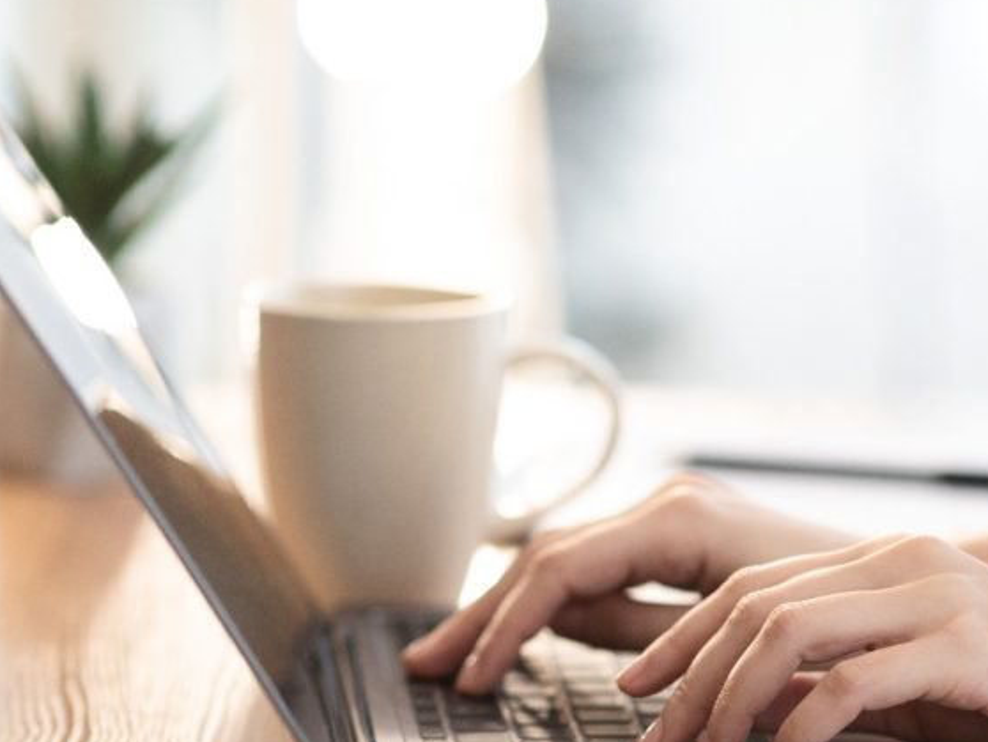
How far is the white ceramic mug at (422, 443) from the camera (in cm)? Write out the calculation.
Endpoints: (256, 438), (619, 438)
True size ~ 13.8 cm
Size in the image = 619 - 256 = 363 px
Focal length ~ 2670 px
Depth = focal length * true size / size in the image = 2670 * 13.8 / 363 = 101.5 cm
